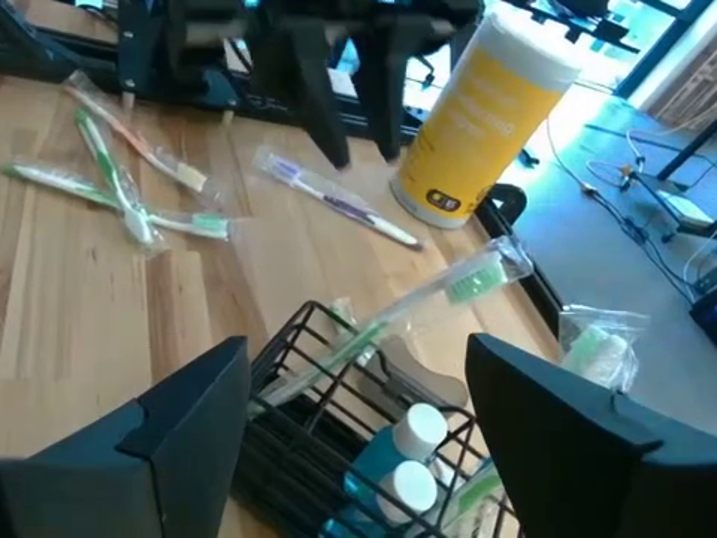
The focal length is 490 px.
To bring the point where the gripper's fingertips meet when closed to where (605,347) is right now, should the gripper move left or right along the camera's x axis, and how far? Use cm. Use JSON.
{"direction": "right", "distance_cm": 8.9}

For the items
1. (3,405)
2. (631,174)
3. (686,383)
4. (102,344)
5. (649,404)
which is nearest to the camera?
(3,405)

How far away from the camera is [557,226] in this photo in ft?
8.834

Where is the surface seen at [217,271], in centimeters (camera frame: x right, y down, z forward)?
(-11.6, 0.2, 38.7)

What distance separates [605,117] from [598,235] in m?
2.073

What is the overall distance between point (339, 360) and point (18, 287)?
226 mm

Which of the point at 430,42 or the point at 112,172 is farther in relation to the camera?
the point at 112,172

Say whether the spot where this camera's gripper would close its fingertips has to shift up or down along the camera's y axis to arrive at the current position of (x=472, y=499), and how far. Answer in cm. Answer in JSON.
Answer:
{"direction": "down", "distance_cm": 9.1}

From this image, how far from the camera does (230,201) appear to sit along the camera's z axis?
450 mm

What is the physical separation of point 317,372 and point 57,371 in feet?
0.542

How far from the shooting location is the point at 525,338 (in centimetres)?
49.7

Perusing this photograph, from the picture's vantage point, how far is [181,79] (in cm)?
50.8

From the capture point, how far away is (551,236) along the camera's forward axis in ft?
8.469

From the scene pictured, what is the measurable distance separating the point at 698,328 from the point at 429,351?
2707 millimetres

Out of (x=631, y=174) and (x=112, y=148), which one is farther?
(x=631, y=174)

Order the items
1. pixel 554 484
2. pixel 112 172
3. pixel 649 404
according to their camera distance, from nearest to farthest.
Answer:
pixel 554 484 → pixel 112 172 → pixel 649 404

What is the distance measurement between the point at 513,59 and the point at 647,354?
2.153 meters

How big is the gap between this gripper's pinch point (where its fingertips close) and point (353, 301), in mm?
321

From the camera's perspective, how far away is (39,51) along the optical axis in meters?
0.432

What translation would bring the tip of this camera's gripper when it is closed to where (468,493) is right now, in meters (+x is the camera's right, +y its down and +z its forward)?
(0.051, 0.090, 0.125)

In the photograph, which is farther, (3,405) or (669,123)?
(669,123)

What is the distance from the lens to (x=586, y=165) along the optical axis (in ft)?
11.385

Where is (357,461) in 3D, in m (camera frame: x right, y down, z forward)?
(-0.001, 0.107, 0.268)

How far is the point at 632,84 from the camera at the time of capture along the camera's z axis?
4405 mm

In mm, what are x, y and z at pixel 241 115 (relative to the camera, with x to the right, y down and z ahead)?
(-137, -179, 553)

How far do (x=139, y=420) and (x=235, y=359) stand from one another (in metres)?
0.026

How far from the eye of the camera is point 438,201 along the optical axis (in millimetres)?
543
